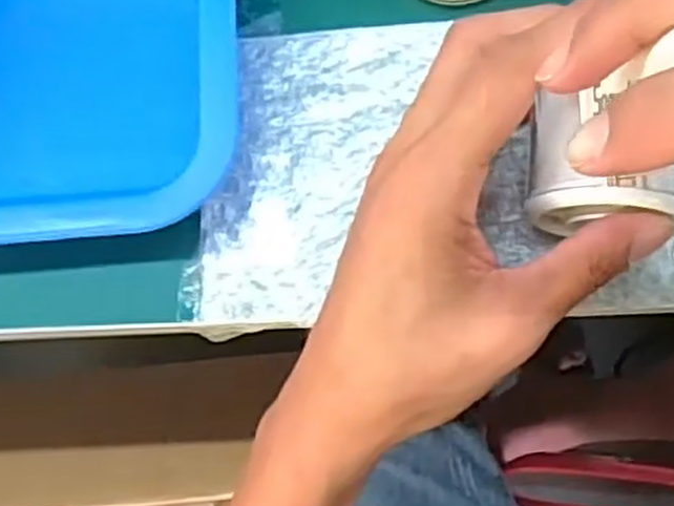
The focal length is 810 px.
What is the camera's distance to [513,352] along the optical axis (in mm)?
249

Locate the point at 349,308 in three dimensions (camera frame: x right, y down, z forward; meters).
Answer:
(0.005, 0.017, 0.259)

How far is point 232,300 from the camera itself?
328mm

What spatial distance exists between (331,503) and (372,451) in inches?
0.95

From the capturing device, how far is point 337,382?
0.260 metres

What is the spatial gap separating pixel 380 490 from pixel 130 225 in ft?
0.995

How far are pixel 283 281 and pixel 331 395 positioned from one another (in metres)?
0.075

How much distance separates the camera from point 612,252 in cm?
25.3

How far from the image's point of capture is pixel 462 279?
0.246 metres

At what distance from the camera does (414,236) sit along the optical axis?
9.55 inches

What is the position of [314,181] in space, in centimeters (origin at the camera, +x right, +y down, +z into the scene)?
(-0.7, -2.8, 32.9)

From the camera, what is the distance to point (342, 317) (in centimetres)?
26.2

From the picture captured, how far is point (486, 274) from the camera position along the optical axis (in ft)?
0.819

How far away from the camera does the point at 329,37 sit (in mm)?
342

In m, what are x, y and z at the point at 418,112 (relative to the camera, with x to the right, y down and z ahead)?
(0.027, -0.045, 0.263)
